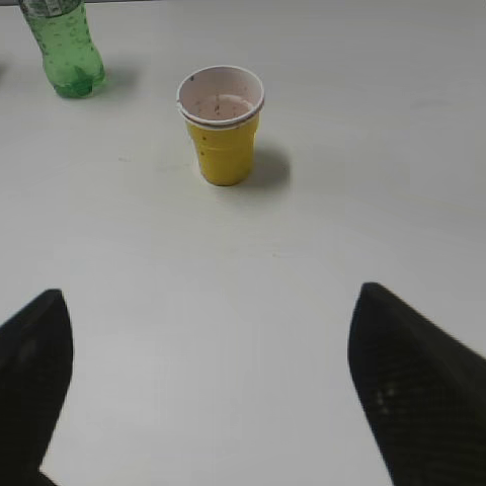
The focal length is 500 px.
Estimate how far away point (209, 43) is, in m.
0.578
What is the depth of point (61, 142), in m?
0.492
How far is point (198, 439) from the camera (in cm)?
31.3
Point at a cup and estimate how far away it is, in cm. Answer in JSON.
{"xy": [222, 127], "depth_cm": 37.4}
